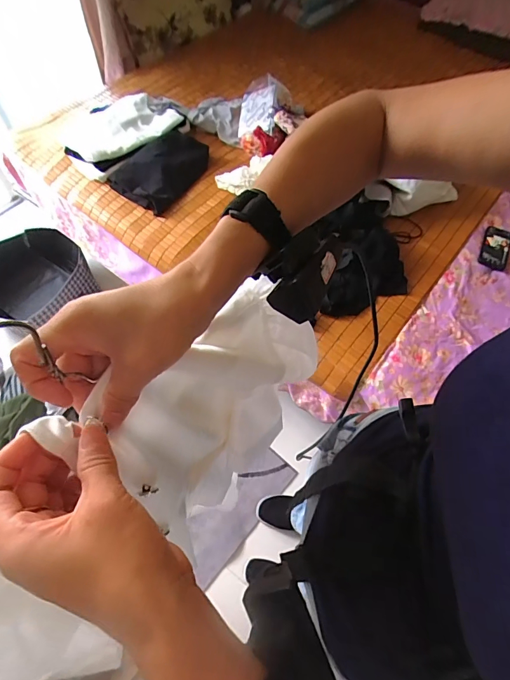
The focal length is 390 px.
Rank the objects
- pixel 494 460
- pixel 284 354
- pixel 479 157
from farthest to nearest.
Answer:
pixel 284 354, pixel 479 157, pixel 494 460

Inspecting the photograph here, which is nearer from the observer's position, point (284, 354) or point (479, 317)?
point (284, 354)

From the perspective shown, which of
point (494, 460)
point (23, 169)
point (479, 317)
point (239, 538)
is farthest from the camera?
point (23, 169)

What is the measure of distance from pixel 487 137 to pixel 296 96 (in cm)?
164.8

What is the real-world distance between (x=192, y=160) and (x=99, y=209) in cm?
35.5

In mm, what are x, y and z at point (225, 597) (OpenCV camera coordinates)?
(-81, 725, 1106)

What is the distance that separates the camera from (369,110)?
282mm

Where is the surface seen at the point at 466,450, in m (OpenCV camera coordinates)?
(0.118, 0.062, 0.214)

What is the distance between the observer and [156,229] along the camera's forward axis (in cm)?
121.4

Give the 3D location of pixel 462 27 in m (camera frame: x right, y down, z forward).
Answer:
(0.901, -1.355, 1.629)

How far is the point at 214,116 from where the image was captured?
144.7cm

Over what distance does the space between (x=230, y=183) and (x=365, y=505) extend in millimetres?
1133

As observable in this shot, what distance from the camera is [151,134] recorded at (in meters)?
1.308

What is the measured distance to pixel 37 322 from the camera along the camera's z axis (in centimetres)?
138.4

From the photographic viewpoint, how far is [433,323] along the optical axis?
41.75 inches

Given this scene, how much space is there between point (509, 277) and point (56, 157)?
1.521 meters

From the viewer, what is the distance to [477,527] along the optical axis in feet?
0.655

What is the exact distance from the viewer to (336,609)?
35.7 centimetres

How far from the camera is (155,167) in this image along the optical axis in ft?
4.107

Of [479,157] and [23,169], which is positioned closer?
[479,157]

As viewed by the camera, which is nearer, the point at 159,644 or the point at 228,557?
the point at 159,644

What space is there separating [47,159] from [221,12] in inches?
55.02

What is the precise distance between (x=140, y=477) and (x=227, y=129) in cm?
141.5
